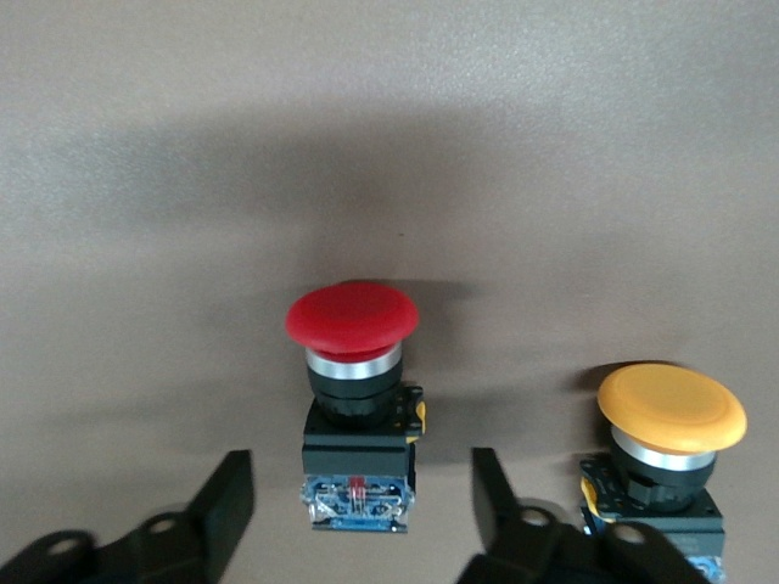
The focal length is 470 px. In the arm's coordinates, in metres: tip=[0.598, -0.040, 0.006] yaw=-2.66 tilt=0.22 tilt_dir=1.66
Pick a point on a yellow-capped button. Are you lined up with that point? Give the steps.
Yellow-capped button: at (672, 408)
Going straight down, the gripper lands at: (361, 465)
Gap right in the picture ≈ 0.095 m
Gap up in the picture ≈ 0.032 m
Picture right, in the arm's axes = (cos(yaw), sin(yaw)) = (cos(-2.66), sin(-2.66)) = (-0.886, -0.463)
Picture up, in the arm's axes = (-sin(yaw), cos(yaw)) = (0.463, -0.886)
Move = gap right × picture right + gap up × picture up = 0.095 × (-0.886, -0.463) + 0.032 × (0.463, -0.886) = (-0.069, -0.072) m
Goal = tip + move = (0.598, -0.040) + (-0.069, -0.072) = (0.529, -0.112) m
Distance to move = √((-0.069)² + (-0.072)²) = 0.100 m
Lined up (within 0.02 m)? 0.100 ≥ 0.02, so no
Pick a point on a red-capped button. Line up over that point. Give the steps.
Red-capped button: at (349, 321)
Going straight down, the gripper lands at: (361, 465)
Gap right in the picture ≈ 0.000 m
Gap up in the picture ≈ 0.059 m
Picture right, in the arm's axes = (cos(yaw), sin(yaw)) = (cos(-2.66), sin(-2.66)) = (-0.886, -0.463)
Picture up, in the arm's axes = (-sin(yaw), cos(yaw)) = (0.463, -0.886)
Move = gap right × picture right + gap up × picture up = 0.000 × (-0.886, -0.463) + 0.059 × (0.463, -0.886) = (0.027, -0.052) m
Goal = tip + move = (0.598, -0.040) + (0.027, -0.052) = (0.625, -0.092) m
Distance to move = √(0.027² + (-0.052)²) = 0.059 m
Lined up before moving (within 0.02 m)? 0.059 ≥ 0.02, so no
